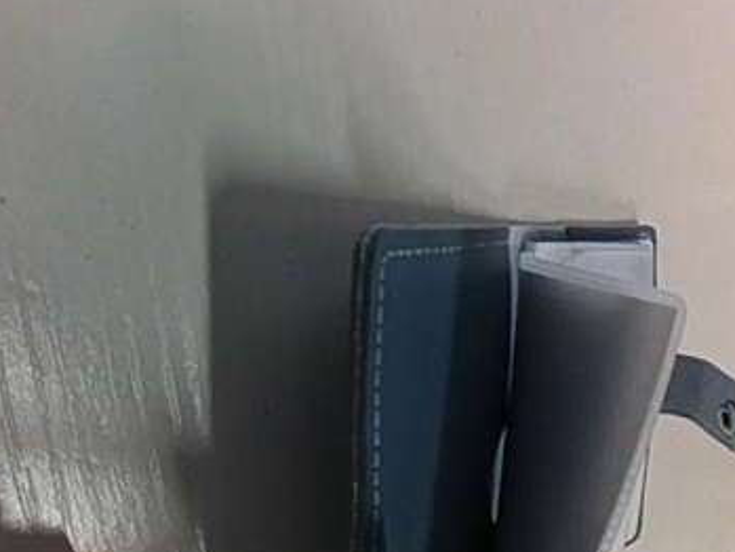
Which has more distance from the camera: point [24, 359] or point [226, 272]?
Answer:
Point [226, 272].
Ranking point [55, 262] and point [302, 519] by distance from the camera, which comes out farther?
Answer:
Point [302, 519].
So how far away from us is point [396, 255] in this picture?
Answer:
3.9 inches.
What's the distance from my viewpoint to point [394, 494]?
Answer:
4.0 inches.
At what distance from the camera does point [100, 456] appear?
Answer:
3.8 inches.
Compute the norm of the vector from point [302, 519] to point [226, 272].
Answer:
1.9 inches.
